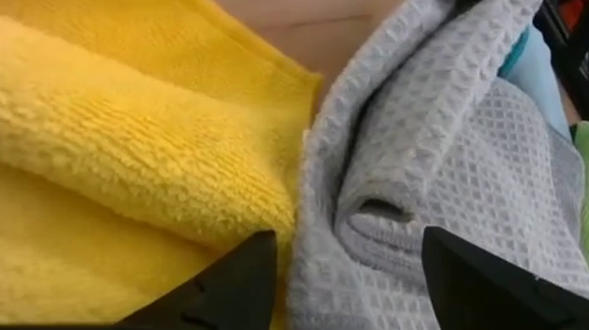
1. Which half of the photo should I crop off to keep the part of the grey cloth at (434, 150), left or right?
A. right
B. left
B.
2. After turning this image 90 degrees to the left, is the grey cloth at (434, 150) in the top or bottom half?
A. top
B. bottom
A.
